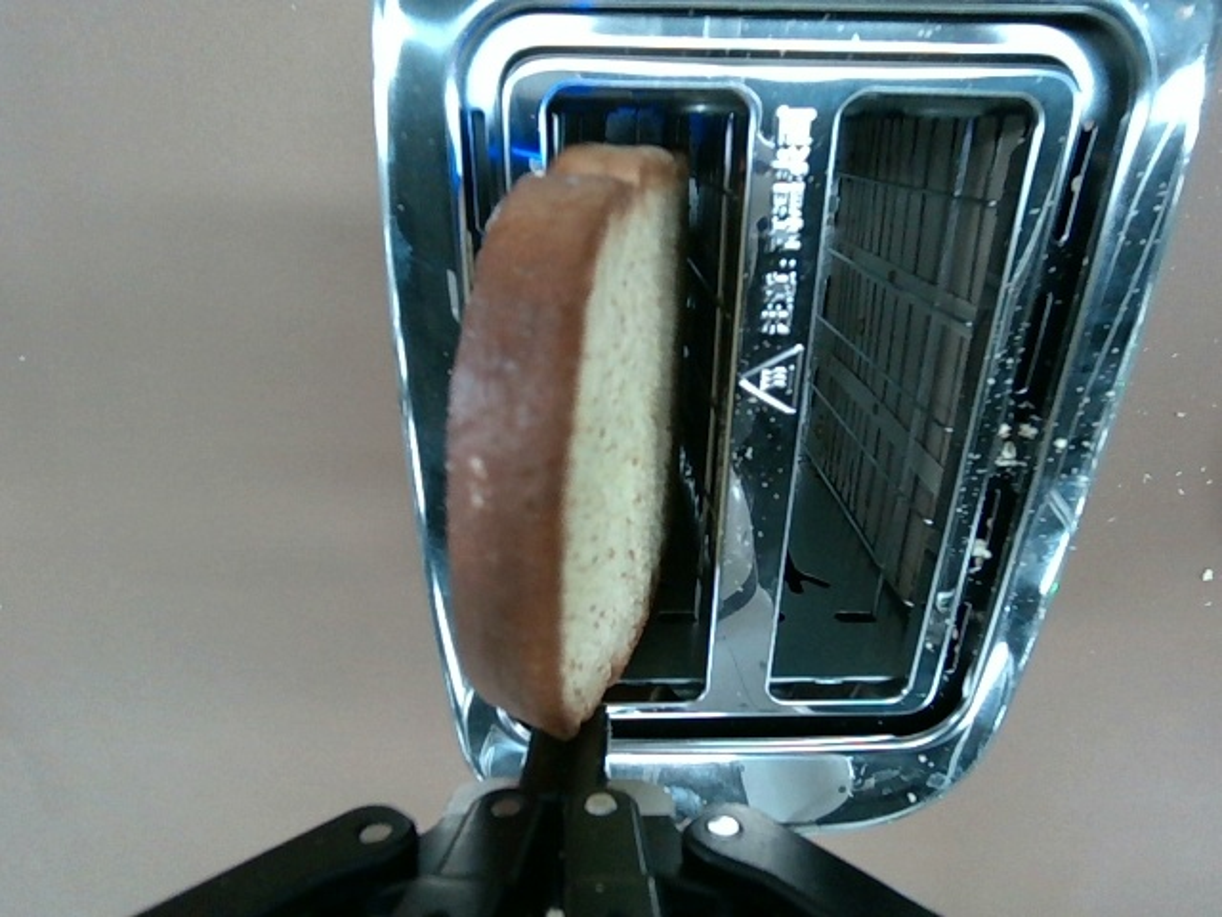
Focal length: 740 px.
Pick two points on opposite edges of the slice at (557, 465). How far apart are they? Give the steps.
Actual span ≈ 10.7 cm
Edge pixels: (541, 731), (577, 146)
Span in pixels = √((577 - 541)² + (731 - 146)²) = 586 px
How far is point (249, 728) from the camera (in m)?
0.429
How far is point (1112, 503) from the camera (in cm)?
37.2
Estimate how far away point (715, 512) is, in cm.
16.6
